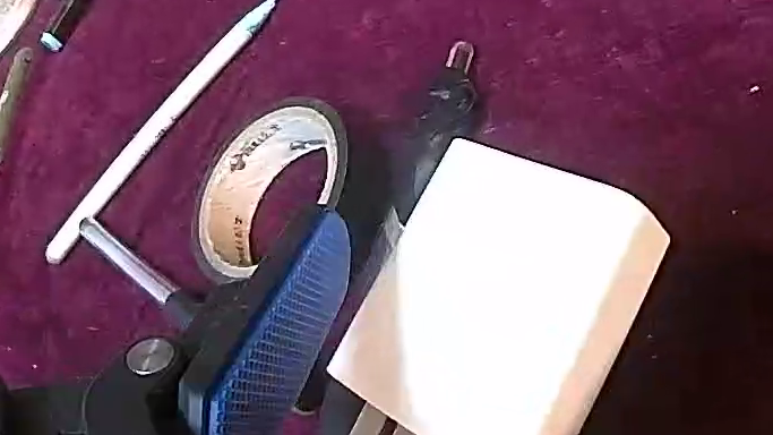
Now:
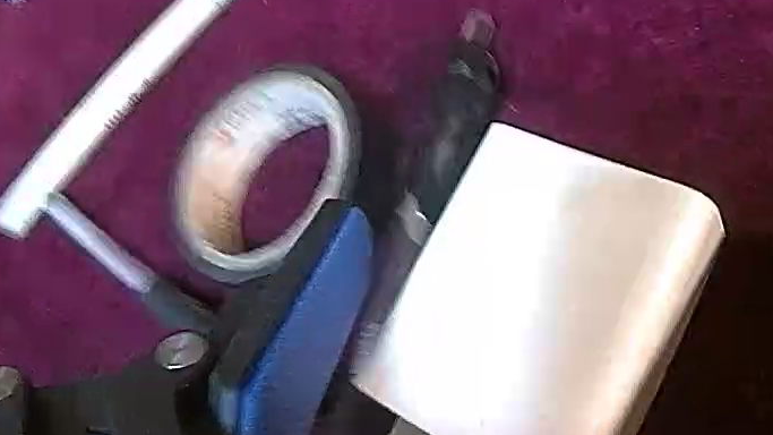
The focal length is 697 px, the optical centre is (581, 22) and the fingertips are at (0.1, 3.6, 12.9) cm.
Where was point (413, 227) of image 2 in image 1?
[392, 235]
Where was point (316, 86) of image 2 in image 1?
[317, 115]
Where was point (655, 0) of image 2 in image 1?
[625, 21]
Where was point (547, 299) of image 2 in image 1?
[504, 297]
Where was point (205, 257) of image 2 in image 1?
[221, 271]
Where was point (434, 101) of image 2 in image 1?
[419, 124]
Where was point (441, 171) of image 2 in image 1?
[419, 185]
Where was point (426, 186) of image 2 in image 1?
[406, 199]
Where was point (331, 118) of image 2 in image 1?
[327, 143]
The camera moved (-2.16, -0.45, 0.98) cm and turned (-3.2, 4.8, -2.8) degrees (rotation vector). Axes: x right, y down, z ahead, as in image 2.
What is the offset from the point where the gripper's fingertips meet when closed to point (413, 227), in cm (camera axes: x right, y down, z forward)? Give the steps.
In image 1: (392, 235)
Lens distortion: noticeable, but triangulation still works here
Without the rotation = (392, 235) rotated by (3.2, -4.8, 2.8) degrees = (322, 187)
Shift in x = 322 - 413 = -91 px
Pixels from centre = 322 - 581 = -259 px
Depth = (focal length × move right - pixels from centre × move ahead) / shift = (697 × (-2.16) - (-259) × 0.98) / (-91) = (-1505.52 - (-253.82)) / (-91) = -1251.7 / (-91) = 13.8 cm
Right of the camera ≈ -3.5 cm
Down from the camera ≈ 4.3 cm
Offset = (right, down, depth) - fingertips = (-3.5, 4.3, 13.8) - (0.1, 3.6, 12.9) = (-3.6, 0.7, 0.9) cm
Between the fingers? maybe
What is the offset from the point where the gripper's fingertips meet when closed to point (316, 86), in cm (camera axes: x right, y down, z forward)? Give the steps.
In image 1: (317, 115)
Lens distortion: noticeable, but triangulation still works here
Without the rotation = (317, 115) rotated by (3.2, -4.8, 2.8) degrees = (246, 63)
Shift in x = 246 - 316 = -70 px
Pixels from centre = 246 - 581 = -335 px
Depth = (focal length × move right - pixels from centre × move ahead) / shift = (697 × (-2.16) - (-335) × 0.98) / (-70) = (-1505.52 - (-328.3)) / (-70) = -1177.22 / (-70) = 16.8 cm
Right of the camera ≈ -6.8 cm
Down from the camera ≈ 1.6 cm
Offset = (right, down, depth) - fingertips = (-6.8, 1.6, 16.8) - (0.1, 3.6, 12.9) = (-6.9, -2.0, 3.9) cm
Between the fingers? no
